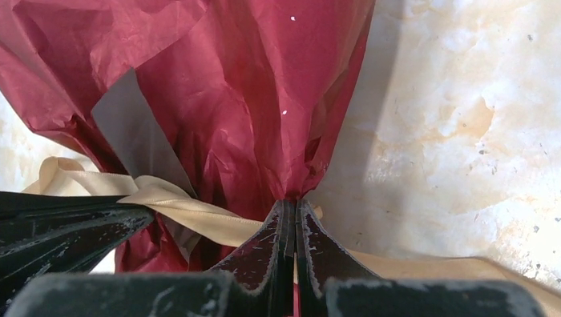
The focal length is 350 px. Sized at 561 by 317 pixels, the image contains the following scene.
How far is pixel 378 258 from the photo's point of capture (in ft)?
0.647

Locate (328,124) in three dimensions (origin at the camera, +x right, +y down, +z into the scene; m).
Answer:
(0.022, -0.015, 0.155)

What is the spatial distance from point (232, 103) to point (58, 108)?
135 millimetres

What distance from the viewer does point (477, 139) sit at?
175mm

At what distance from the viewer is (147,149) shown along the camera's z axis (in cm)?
20.5

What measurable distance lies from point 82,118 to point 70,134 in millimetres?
16

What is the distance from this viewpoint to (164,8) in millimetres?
205

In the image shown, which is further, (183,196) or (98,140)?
(98,140)

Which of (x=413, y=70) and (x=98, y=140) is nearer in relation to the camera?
(x=413, y=70)

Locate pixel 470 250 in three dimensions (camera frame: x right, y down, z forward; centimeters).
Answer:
(10.1, 4.9, 17.6)

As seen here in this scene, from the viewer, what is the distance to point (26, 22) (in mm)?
216

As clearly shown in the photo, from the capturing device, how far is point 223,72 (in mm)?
198

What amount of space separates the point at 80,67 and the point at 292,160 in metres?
0.168

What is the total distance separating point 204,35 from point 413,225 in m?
0.159

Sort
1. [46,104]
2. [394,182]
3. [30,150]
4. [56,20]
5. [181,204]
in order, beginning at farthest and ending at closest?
[30,150], [46,104], [56,20], [394,182], [181,204]

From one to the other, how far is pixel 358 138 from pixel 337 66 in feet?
0.233

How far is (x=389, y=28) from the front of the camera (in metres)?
0.194

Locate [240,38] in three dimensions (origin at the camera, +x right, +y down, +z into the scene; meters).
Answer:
(-0.019, -0.060, 0.173)

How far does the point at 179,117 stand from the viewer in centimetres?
21.6

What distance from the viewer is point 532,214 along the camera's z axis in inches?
6.43

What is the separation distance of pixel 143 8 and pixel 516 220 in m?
0.238

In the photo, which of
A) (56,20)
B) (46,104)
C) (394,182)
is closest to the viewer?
(394,182)

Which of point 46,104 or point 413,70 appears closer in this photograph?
point 413,70
